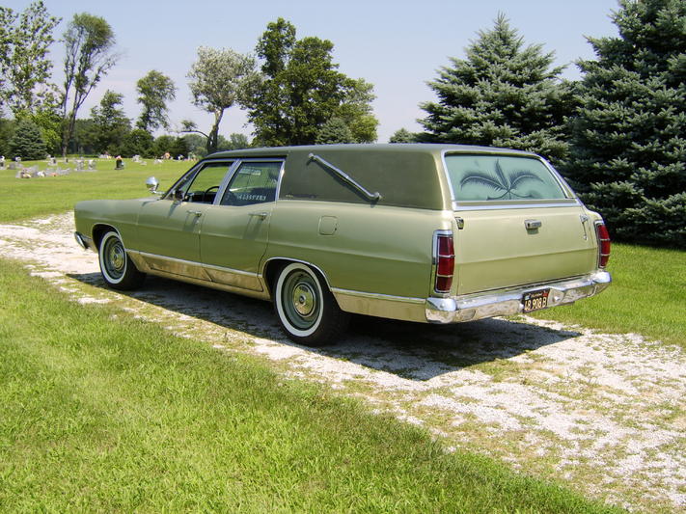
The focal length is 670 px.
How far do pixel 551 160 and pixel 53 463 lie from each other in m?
14.0

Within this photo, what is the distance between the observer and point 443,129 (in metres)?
15.8

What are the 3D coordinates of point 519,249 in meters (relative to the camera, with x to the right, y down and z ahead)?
(1.36, -0.06, 5.14)

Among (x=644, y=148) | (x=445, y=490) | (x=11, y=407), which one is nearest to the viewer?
(x=445, y=490)

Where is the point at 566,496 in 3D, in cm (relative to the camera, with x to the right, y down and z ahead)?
(105, 112, 312)

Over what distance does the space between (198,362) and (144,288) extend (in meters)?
3.54

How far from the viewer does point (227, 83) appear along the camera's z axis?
7625 centimetres

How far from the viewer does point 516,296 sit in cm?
509

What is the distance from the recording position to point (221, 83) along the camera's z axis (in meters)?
76.2

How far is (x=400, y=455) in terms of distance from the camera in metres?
3.45

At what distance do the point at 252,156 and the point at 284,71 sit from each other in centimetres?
5999

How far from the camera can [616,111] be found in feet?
41.8

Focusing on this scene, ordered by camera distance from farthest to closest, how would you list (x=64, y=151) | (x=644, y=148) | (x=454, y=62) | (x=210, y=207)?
(x=64, y=151) → (x=454, y=62) → (x=644, y=148) → (x=210, y=207)

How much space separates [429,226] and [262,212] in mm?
1870

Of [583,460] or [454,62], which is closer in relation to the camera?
[583,460]

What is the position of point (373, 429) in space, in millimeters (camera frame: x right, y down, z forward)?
(175, 981, 3789)

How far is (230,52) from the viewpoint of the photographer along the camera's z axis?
76.0 meters

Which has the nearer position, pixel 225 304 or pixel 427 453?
pixel 427 453

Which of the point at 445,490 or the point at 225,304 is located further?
the point at 225,304

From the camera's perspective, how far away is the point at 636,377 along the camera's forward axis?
5031mm

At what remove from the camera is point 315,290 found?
18.8 feet

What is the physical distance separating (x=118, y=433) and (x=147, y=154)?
263ft

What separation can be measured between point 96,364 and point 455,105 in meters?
13.1
